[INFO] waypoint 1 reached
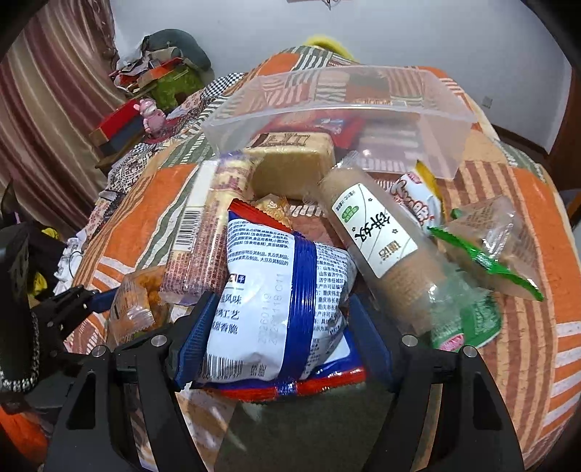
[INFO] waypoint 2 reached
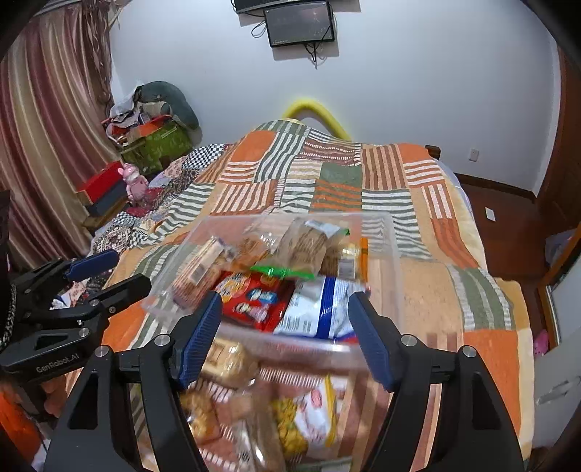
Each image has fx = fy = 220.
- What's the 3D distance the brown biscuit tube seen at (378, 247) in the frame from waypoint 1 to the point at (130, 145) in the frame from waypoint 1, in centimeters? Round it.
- ~119 cm
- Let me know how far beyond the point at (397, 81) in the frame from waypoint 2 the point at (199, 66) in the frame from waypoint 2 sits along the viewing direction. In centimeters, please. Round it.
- ~17 cm
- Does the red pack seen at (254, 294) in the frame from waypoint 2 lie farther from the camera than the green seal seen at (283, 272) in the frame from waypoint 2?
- Yes
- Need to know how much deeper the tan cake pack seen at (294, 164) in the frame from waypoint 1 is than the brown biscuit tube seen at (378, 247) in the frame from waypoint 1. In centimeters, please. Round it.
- ~7 cm
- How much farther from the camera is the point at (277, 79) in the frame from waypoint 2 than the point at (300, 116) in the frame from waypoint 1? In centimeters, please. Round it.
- 102 cm
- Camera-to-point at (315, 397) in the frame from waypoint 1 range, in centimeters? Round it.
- ~10 cm
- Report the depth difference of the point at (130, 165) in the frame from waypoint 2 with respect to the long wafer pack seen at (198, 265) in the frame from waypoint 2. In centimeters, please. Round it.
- ~61 cm
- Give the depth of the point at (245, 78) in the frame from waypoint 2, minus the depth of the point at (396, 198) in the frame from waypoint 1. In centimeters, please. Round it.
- 107 cm
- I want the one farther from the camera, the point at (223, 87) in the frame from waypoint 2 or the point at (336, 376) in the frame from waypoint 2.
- The point at (223, 87) in the frame from waypoint 2
